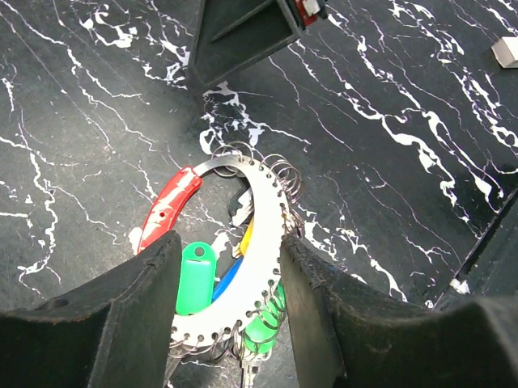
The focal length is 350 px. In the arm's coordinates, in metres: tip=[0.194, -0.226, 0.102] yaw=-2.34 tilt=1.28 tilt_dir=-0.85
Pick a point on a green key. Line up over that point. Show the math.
Green key: pixel (199, 262)
Where the gripper would land: (200, 269)
Error right in the picture ≈ -0.001 m
Error up in the picture ≈ 0.005 m
Picture right, in the arm's axes = (cos(yaw), sin(yaw)) = (cos(-2.34), sin(-2.34)) = (-0.696, -0.718)
Picture up, in the arm's axes = (-sin(yaw), cos(yaw)) = (0.718, -0.696)
Move = error right * picture right + error up * picture up = -0.001 * (-0.696, -0.718) + 0.005 * (0.718, -0.696) = (0.004, -0.003) m
New position = tip + move = (0.194, -0.226) + (0.004, -0.003) = (0.198, -0.229) m
Length of the move = sqrt(0.004^2 + (-0.003)^2) = 0.005 m
Lined up already (within 0.02 m)? 0.005 < 0.02, so yes
